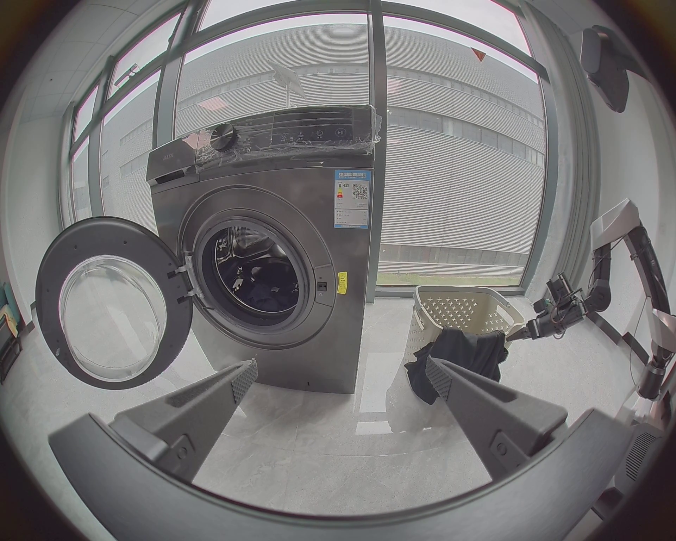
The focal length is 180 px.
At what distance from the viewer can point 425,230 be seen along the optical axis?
1.10 metres

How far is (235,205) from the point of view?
353 millimetres

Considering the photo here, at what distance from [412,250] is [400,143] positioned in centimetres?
66.8

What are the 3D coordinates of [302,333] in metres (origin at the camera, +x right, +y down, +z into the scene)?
(-0.096, 0.172, 0.477)

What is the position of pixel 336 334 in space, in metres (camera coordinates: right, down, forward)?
(-0.004, 0.168, 0.462)

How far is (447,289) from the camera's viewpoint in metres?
0.65

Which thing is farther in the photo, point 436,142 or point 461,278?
point 461,278

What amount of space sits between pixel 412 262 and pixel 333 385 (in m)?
0.94

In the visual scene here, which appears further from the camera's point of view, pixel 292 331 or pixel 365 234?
pixel 292 331

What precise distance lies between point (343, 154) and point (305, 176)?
0.08 meters

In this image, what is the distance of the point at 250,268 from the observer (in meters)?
0.76

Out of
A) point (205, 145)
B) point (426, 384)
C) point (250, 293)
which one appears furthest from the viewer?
point (250, 293)

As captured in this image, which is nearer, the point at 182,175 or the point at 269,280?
the point at 182,175

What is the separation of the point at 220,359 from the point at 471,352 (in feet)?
2.74

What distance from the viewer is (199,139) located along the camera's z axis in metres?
0.28

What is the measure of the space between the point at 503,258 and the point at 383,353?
1.27 meters

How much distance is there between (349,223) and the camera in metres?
0.35

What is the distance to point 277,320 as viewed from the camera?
1.655ft

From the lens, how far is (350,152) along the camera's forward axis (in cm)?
28.8

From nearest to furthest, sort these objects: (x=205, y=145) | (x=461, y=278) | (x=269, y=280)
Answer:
(x=205, y=145)
(x=269, y=280)
(x=461, y=278)

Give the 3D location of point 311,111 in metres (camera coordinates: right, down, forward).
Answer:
(-0.049, -0.287, 0.266)

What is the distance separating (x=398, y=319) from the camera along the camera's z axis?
1.02m

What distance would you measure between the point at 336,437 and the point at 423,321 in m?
0.46
